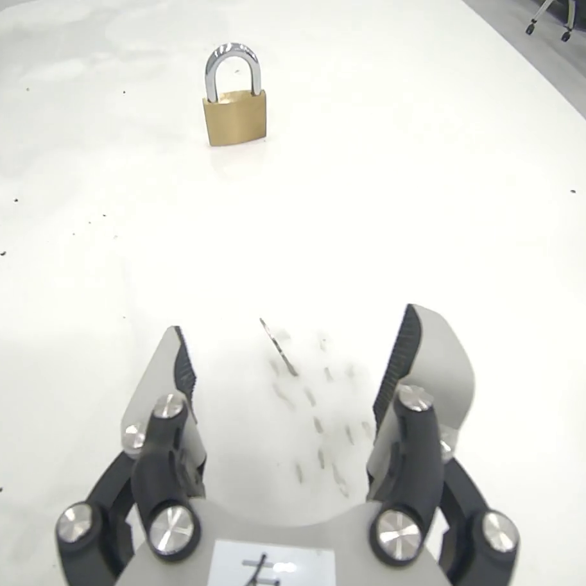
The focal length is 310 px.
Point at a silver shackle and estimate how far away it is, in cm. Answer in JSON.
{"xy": [228, 50], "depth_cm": 19.0}
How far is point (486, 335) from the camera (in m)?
0.167
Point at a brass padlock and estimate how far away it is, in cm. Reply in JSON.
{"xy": [236, 116], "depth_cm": 21.6}
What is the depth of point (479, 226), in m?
0.201
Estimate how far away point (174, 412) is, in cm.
8.4
